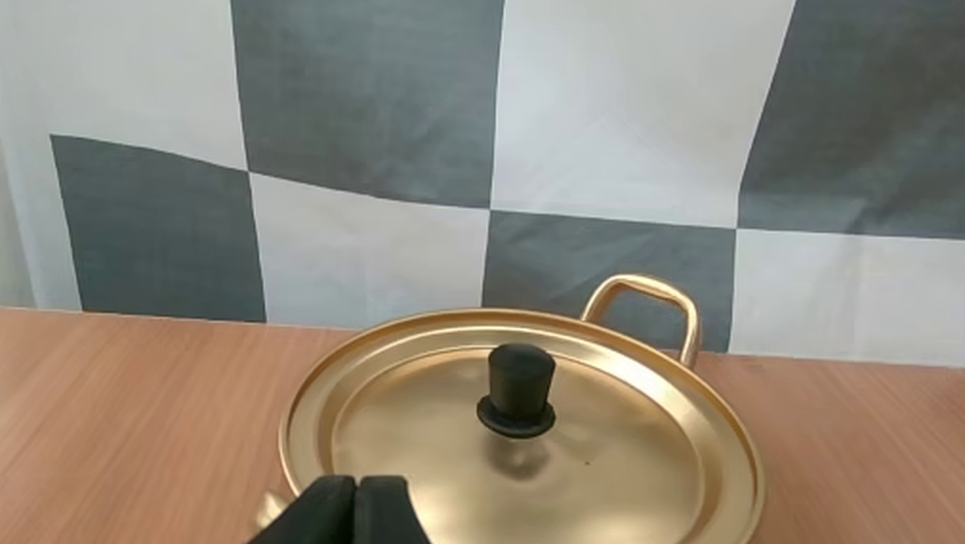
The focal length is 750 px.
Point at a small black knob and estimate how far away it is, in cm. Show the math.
Pixel: (513, 411)
Opposite edges: (515, 344), (515, 438)
Size in pixels = 438 − 344 = 94 px
Physical size ≈ 3.3 cm
Depth = focal length × physical size ÷ size in pixels = 750 × 3.3 ÷ 94 = 26.3 cm
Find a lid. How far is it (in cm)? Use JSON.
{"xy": [586, 481], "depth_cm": 24.4}
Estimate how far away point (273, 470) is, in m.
0.35
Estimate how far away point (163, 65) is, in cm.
44.8
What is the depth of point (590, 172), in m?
0.45
